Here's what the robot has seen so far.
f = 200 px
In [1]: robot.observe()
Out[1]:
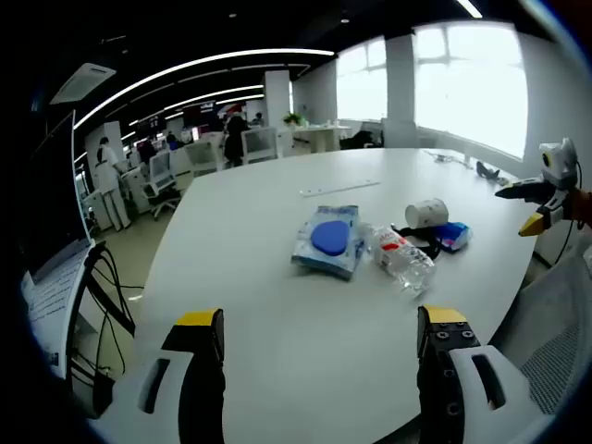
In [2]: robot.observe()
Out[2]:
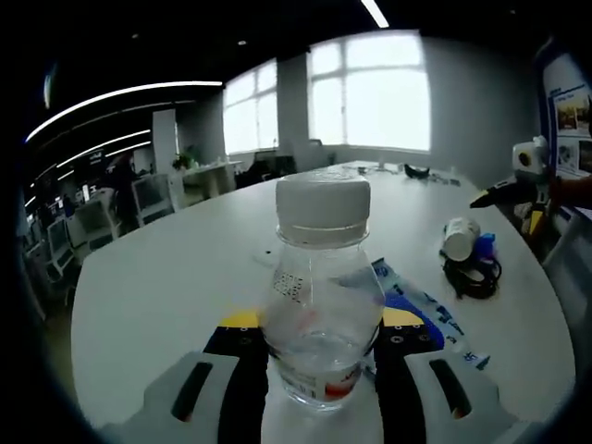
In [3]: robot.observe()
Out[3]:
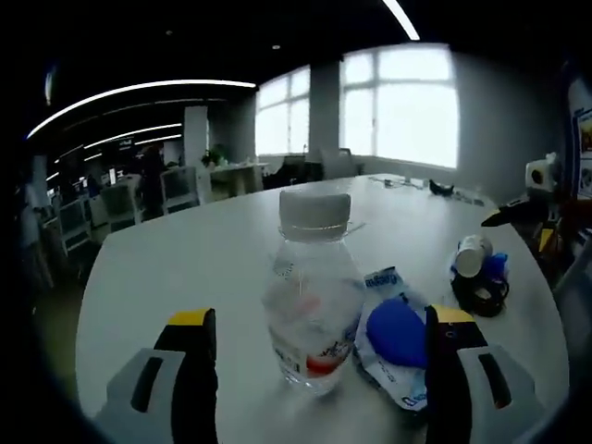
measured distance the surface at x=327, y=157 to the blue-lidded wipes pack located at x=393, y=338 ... 1.464 m
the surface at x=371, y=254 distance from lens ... 0.386 m
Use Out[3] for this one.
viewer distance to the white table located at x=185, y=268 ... 0.316 m
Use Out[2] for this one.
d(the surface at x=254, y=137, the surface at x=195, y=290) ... 3.815 m
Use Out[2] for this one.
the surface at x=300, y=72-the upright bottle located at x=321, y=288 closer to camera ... The upright bottle located at x=321, y=288
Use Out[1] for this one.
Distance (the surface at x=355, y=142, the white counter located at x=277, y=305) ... 2.743 m
